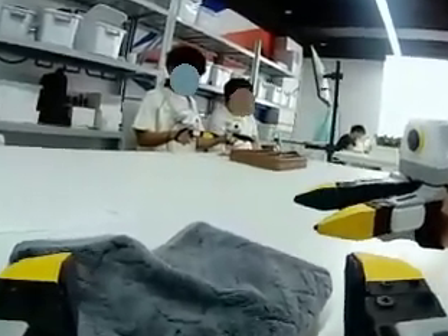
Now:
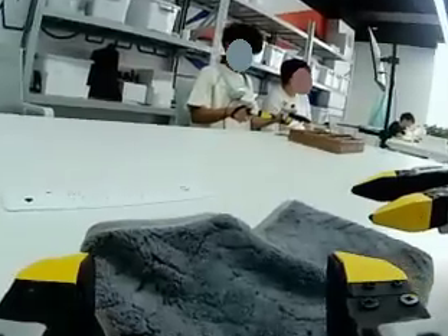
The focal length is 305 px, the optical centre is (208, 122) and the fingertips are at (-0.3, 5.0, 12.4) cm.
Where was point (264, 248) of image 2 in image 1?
[153, 264]
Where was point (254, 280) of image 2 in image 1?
[141, 289]
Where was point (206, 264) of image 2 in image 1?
[104, 276]
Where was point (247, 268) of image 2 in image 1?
[136, 280]
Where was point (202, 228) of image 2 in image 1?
[101, 247]
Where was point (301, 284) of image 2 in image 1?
[187, 296]
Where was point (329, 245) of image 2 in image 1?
[225, 262]
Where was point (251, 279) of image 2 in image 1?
[139, 288]
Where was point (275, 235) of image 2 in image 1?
[177, 253]
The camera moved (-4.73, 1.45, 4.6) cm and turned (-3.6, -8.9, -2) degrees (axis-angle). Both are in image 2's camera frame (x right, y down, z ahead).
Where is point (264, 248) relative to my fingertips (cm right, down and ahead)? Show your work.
Same point in image 1: (153, 264)
Lens distortion: too large to triangulate
Depth by eye ≈ 17.8 cm
Right of the camera ≈ 3.5 cm
Down from the camera ≈ 7.9 cm
From the fingertips = (right, down, depth) − fingertips = (3.5, 7.9, 17.8) − (-0.3, 5.0, 12.4) = (3.8, 2.9, 5.4) cm
Is that point where the fingertips would close? no
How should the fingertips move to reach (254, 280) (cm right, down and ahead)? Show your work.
Same point in image 1: (141, 289)
Lens distortion: too large to triangulate
Depth by eye ≈ 15.7 cm
Right of the camera ≈ 2.6 cm
Down from the camera ≈ 9.0 cm
From the fingertips = (right, down, depth) − fingertips = (2.6, 9.0, 15.7) − (-0.3, 5.0, 12.4) = (2.9, 4.0, 3.3) cm
Is that point where the fingertips would close? no
